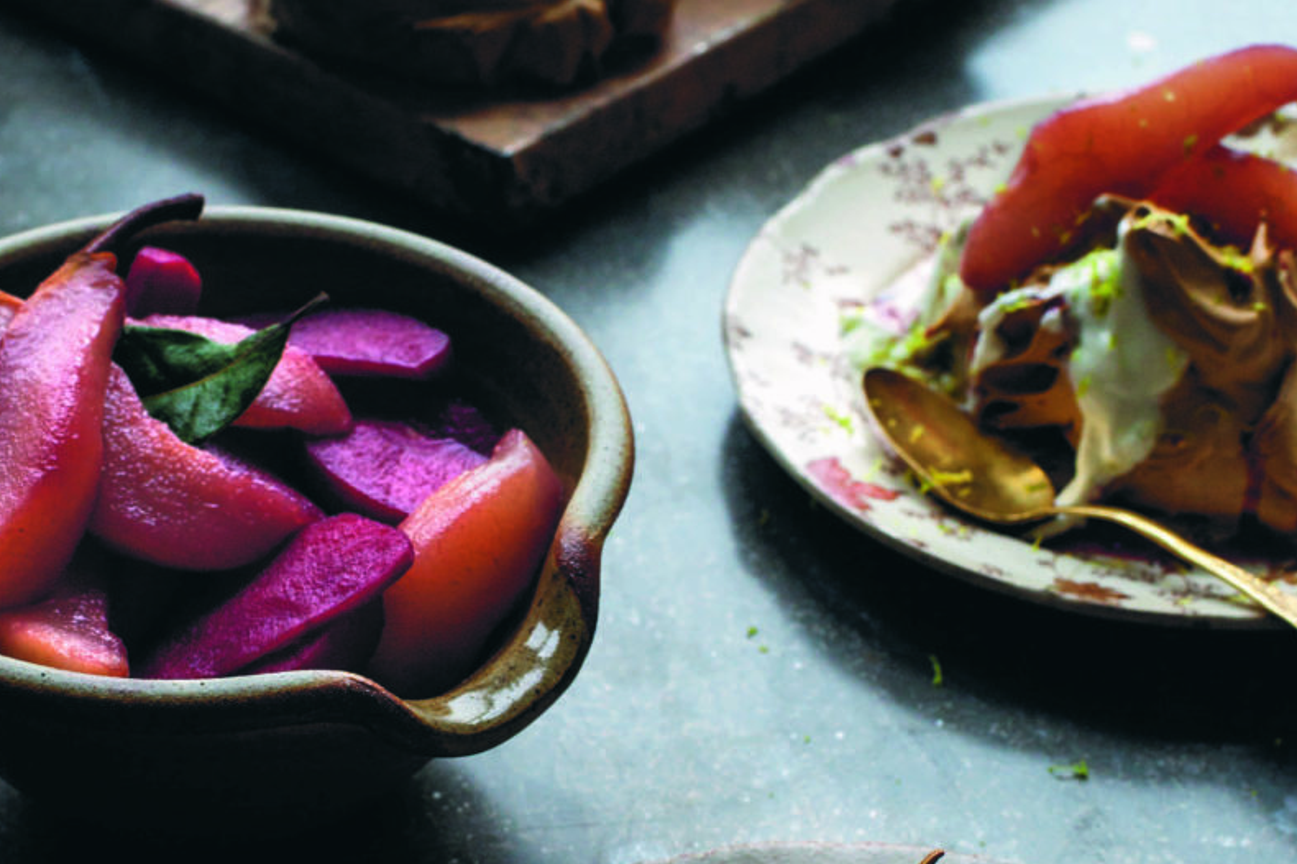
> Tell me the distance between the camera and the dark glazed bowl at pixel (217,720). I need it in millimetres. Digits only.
454
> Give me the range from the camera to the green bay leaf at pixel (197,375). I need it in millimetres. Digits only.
518
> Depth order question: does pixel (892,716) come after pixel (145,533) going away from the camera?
Yep
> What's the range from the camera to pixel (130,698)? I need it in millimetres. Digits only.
452
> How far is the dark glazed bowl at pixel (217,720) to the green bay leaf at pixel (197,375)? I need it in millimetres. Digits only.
96
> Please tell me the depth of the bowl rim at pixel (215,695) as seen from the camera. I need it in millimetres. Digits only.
452
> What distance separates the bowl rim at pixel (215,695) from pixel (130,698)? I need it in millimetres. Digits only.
15
